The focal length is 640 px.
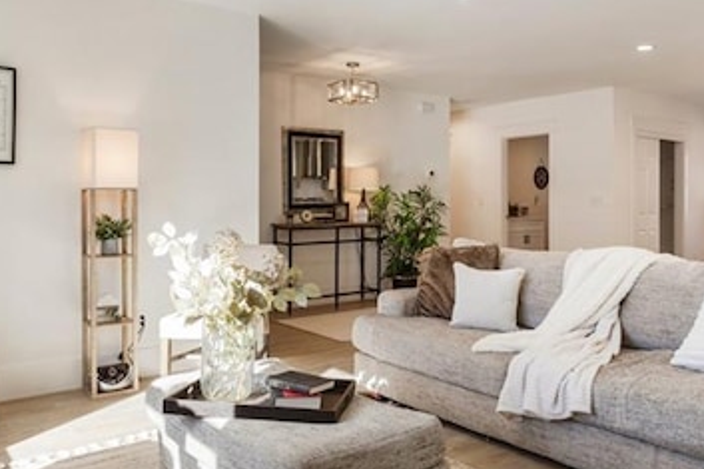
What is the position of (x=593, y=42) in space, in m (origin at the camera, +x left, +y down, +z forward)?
(-2.11, -1.67, 5.42)

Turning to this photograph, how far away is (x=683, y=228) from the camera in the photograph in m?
8.48

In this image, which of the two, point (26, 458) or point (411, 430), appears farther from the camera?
point (26, 458)

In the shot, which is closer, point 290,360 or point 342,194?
point 290,360

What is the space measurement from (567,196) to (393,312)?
4865 millimetres

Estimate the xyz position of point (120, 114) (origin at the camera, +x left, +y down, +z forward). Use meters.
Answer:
(1.50, -0.78, 4.26)

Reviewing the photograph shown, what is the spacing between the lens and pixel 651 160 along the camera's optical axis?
26.0 feet

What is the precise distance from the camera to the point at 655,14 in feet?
15.1

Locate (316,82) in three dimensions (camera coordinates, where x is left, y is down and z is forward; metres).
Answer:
(0.38, -1.68, 7.06)

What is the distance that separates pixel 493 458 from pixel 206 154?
288 centimetres

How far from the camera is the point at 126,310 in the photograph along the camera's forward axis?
13.8ft

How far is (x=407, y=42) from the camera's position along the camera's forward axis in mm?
5515

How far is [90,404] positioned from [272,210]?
3401 millimetres

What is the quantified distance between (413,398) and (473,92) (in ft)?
17.5

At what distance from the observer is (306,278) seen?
23.8ft

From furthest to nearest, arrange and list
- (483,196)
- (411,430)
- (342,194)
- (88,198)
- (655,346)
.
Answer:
(483,196) → (342,194) → (88,198) → (655,346) → (411,430)

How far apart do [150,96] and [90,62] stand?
1.34 feet

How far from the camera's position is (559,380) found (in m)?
2.61

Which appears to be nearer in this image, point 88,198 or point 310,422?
point 310,422

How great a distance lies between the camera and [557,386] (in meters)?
2.60

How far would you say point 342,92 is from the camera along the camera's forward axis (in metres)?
5.88

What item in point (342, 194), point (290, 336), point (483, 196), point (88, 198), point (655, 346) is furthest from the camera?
point (483, 196)

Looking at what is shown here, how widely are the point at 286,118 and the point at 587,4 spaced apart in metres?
3.42
